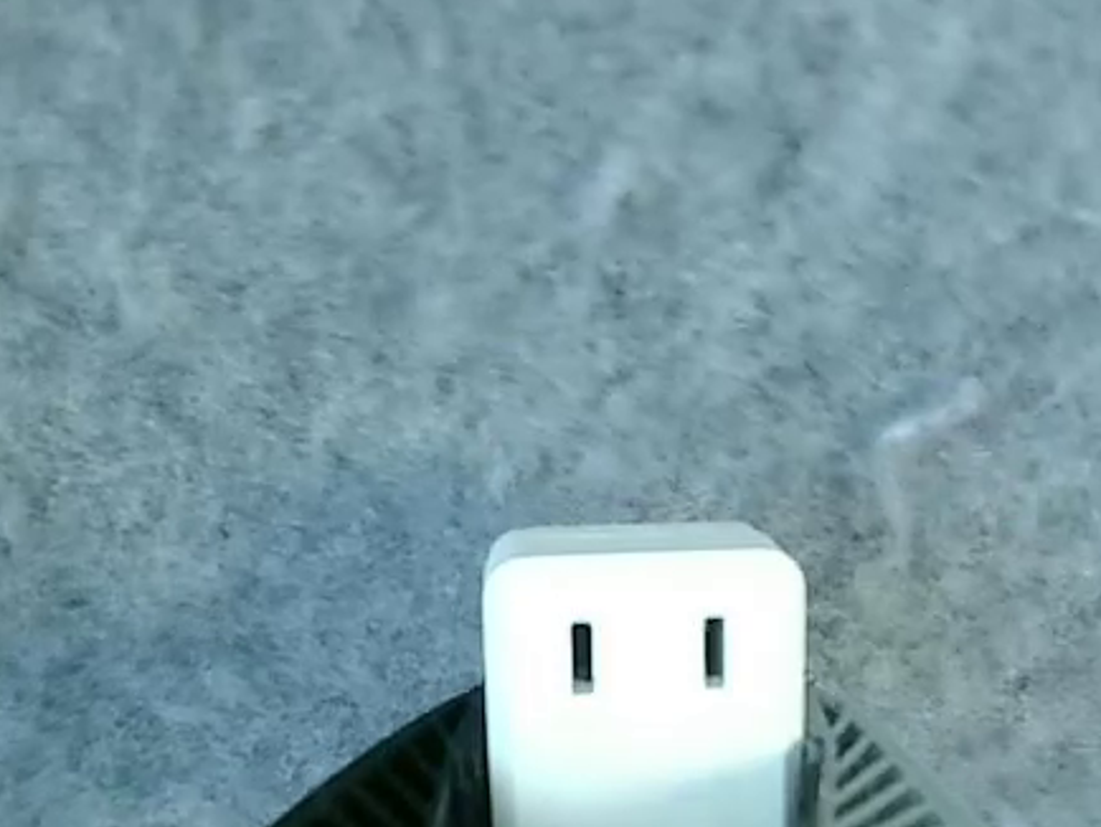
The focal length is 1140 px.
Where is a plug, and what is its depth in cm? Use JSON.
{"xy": [645, 645], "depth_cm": 11.3}
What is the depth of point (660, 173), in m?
0.133
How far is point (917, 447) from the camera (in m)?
0.155
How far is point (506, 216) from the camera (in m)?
0.133
